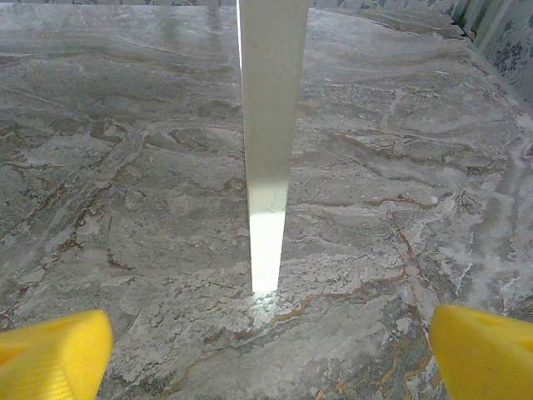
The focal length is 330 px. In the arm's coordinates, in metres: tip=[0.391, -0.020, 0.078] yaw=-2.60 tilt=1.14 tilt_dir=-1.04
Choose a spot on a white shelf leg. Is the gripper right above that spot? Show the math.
White shelf leg: pixel (268, 125)
Spot straight below the gripper: (267, 373)
Offset right in the image: about -0.002 m
Offset up in the image: about 0.030 m
Image right, in the arm's axes = (cos(yaw), sin(yaw)) = (cos(-2.60), sin(-2.60)) = (-0.857, -0.516)
Image up, in the arm's axes = (-sin(yaw), cos(yaw)) = (0.516, -0.857)
Move = offset right * image right + offset up * image up = -0.002 * (-0.857, -0.516) + 0.030 * (0.516, -0.857) = (0.017, -0.025) m
New position = tip + move = (0.391, -0.020) + (0.017, -0.025) = (0.408, -0.045) m
Length of the move = sqrt(0.017^2 + (-0.025)^2) = 0.030 m
Lined up (within 0.02 m)? 0.030 >= 0.02, so no
